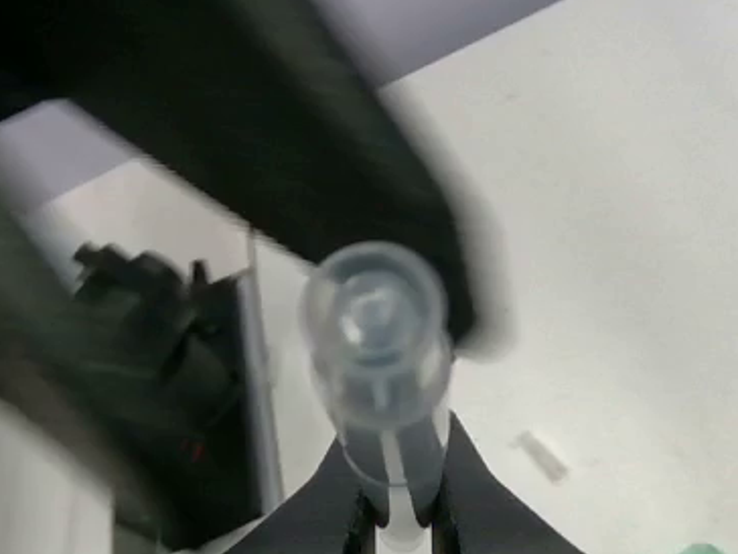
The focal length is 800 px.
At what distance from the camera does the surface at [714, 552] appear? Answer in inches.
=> 14in.
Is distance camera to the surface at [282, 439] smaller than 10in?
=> No.
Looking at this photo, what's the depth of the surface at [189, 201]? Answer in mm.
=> 696mm.
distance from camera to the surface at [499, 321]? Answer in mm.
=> 500mm.
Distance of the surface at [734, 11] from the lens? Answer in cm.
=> 56cm.
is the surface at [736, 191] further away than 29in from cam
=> No.
